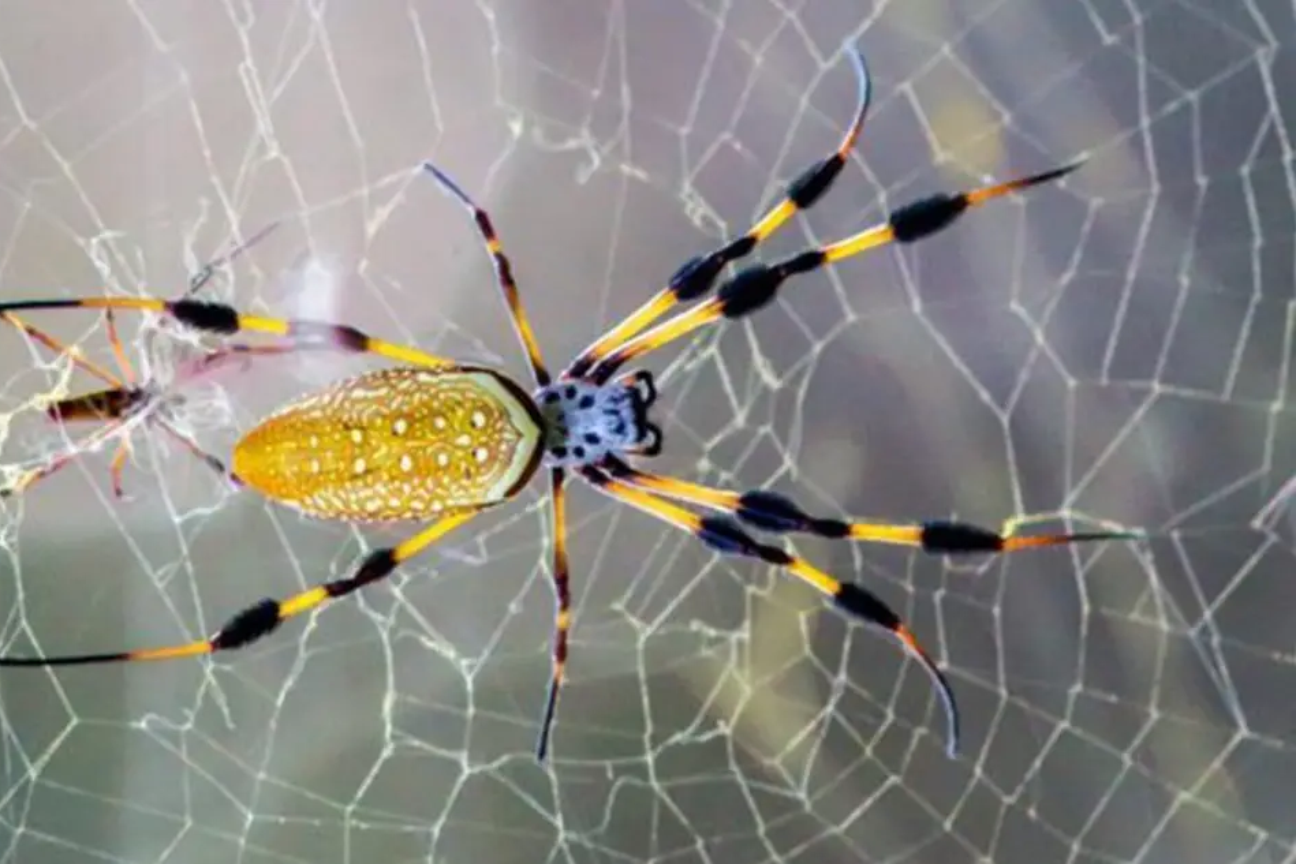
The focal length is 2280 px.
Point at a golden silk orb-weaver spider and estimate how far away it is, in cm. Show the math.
Location: (552, 429)
Opposite edges: (3, 658), (1134, 535)
Size in pixels = sqrt((1134 - 3)^2 + (658 - 535)^2) = 1138 px
Actual size ≈ 9.3 cm
Depth = focal length * actual size / size in pixels = 2280 * 9.3 / 1138 = 18.6 cm
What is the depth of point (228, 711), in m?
0.240
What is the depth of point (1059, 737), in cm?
23.7
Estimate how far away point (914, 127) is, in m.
0.232
